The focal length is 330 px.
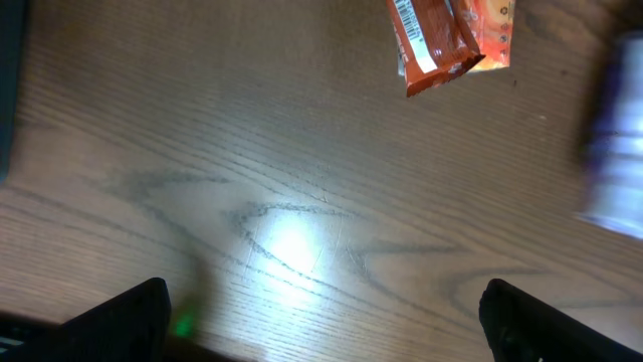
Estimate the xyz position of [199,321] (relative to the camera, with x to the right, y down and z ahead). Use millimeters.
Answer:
(-124, 139, 323)

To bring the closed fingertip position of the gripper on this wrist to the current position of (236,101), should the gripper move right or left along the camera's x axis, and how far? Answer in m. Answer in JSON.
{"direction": "left", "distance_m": 0.068}

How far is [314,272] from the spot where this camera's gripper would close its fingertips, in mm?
217

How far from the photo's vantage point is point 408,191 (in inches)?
11.09

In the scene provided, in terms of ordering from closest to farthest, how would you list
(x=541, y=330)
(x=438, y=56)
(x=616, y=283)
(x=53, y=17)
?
1. (x=541, y=330)
2. (x=438, y=56)
3. (x=53, y=17)
4. (x=616, y=283)

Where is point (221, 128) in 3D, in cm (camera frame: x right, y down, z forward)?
(-8.3, -4.3, 26.3)

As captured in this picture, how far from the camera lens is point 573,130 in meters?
0.266

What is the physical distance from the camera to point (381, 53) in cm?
24.7

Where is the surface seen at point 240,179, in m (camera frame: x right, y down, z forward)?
(-0.071, -0.002, 0.277)

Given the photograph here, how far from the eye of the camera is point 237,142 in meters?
0.267

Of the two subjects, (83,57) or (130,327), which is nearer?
(130,327)

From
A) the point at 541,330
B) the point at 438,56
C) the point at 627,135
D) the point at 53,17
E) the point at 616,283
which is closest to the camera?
the point at 541,330

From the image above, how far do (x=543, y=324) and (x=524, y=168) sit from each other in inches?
9.66

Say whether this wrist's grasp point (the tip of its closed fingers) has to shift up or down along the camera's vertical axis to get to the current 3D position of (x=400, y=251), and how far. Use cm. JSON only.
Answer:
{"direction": "down", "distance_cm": 3.1}

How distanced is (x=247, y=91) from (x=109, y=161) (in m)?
0.133

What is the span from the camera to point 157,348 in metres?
0.090

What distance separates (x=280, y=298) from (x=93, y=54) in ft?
0.844

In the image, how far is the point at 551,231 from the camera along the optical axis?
295 millimetres

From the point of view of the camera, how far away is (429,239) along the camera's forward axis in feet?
0.972

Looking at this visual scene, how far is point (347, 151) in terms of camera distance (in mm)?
270

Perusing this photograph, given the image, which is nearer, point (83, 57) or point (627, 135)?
point (83, 57)

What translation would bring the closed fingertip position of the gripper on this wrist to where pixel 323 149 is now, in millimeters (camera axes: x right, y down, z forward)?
(0, -60, 174)

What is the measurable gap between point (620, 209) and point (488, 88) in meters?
0.170

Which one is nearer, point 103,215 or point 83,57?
point 83,57

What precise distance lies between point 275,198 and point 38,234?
0.718 feet

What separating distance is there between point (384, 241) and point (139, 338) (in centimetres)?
23.8

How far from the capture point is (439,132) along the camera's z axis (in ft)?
0.872
